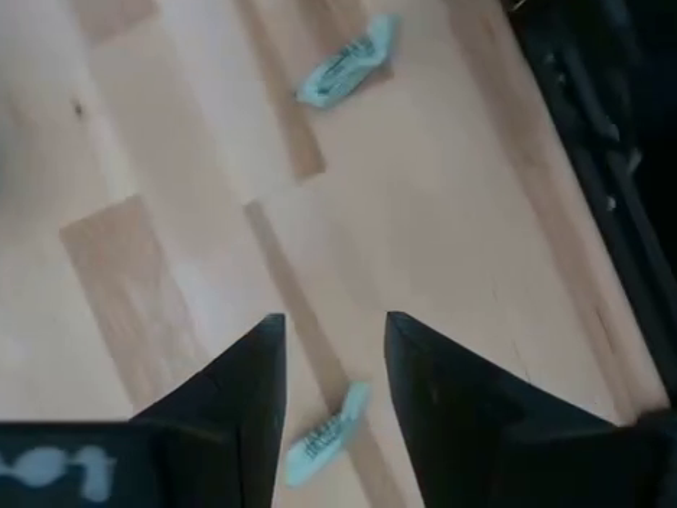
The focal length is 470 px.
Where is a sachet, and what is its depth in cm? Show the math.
Position in the image: (324, 430)
Edge pixels: (286, 479), (368, 394)
Apparent size = √((368 − 286)² + (479 − 394)²) = 118 px
Real size ≈ 5.8 cm
Distance = focal length × real size ÷ apparent size = 470 × 5.8 ÷ 118 = 23.1 cm
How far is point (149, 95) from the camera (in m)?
0.22
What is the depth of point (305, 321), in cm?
21.9
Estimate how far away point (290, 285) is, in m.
0.22
